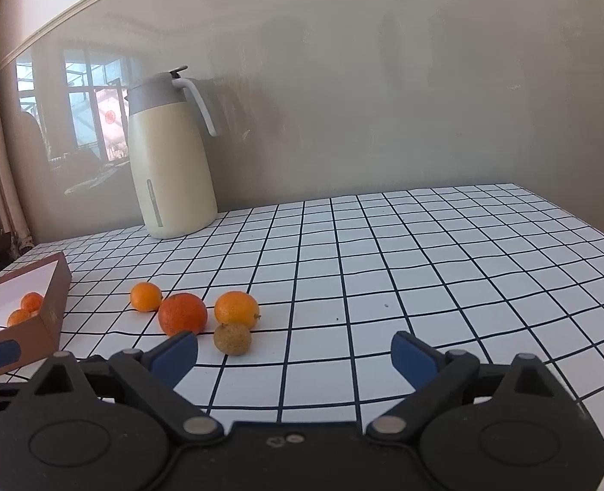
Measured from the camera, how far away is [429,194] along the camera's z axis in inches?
20.58

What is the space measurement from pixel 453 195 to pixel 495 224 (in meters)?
0.144

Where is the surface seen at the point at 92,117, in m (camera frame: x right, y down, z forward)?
(-0.455, -0.285, 0.553)

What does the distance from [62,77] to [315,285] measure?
2.437 feet

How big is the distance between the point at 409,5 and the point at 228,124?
1.360 feet

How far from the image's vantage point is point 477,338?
0.203 m

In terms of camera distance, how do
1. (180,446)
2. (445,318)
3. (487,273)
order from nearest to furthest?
1. (180,446)
2. (445,318)
3. (487,273)

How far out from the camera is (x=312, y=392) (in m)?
0.188

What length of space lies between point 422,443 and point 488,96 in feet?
2.143

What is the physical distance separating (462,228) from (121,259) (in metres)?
0.501

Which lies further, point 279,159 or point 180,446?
point 279,159

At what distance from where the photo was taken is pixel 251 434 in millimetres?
53

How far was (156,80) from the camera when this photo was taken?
16.27 inches

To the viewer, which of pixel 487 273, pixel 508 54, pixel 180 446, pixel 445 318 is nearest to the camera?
pixel 180 446

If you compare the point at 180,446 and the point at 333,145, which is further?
the point at 333,145

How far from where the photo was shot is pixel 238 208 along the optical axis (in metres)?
0.615

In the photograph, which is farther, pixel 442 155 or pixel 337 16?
pixel 442 155

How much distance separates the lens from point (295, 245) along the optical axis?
0.407m

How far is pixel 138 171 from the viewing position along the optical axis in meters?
0.461

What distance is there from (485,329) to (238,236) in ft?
1.152

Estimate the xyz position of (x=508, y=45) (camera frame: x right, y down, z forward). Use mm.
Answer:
(414, -406, 450)

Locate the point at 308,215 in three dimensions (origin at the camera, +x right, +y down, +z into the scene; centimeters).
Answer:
(1.0, -4.8, 50.7)

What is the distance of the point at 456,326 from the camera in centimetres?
22.0
